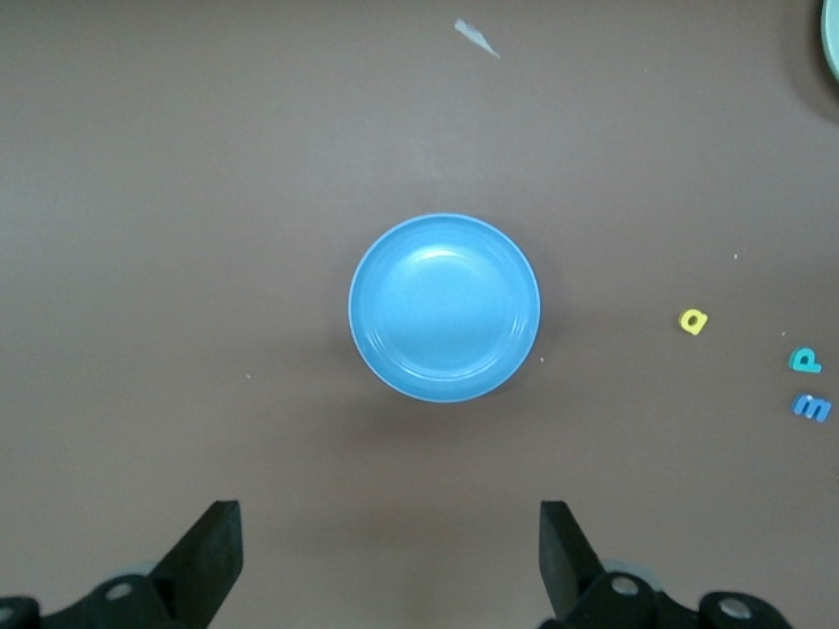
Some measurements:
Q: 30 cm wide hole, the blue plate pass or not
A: Yes
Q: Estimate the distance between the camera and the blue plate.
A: 54.6 cm, roughly.
